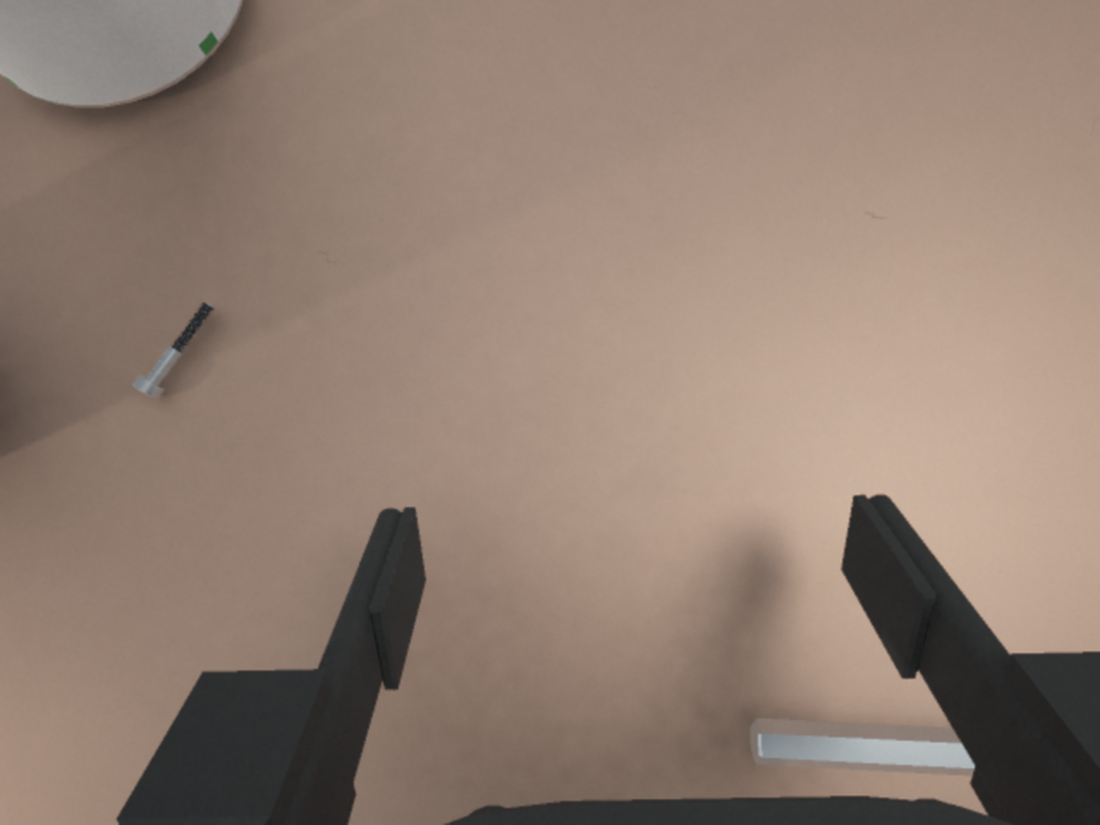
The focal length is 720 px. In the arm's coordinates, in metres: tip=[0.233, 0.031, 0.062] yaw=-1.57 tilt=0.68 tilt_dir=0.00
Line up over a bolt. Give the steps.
Bolt: at (171, 354)
Spot straight below the gripper: (623, 544)
Offset right in the image ≈ -0.094 m
Offset up in the image ≈ 0.042 m
Image right, in the arm's axes = (cos(yaw), sin(yaw)) = (cos(-1.57), sin(-1.57)) = (0.001, -1.000)
Image up, in the arm's axes = (-sin(yaw), cos(yaw)) = (1.000, 0.001)
Move = offset right × image right + offset up × image up = -0.094 × (0.001, -1.000) + 0.042 × (1.000, 0.001) = (0.042, 0.094) m
Goal = tip + move = (0.233, 0.031) + (0.042, 0.094) = (0.275, 0.125) m
Length of the move = √(0.042² + 0.094²) = 0.103 m
Lined up before the move (within 0.02 m)? 0.103 ≥ 0.02, so no
